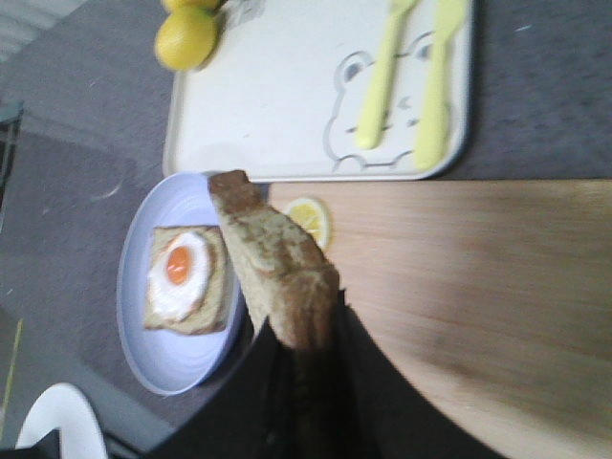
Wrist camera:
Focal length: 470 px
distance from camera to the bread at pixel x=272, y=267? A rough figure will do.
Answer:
11 cm.
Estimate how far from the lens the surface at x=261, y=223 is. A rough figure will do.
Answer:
13 cm.
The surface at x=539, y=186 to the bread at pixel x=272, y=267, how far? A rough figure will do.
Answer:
20 cm.
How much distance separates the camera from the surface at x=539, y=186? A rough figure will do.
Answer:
25 cm.
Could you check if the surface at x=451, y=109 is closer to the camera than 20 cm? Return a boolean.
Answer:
False
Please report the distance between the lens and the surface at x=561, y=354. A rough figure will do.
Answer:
23 cm.
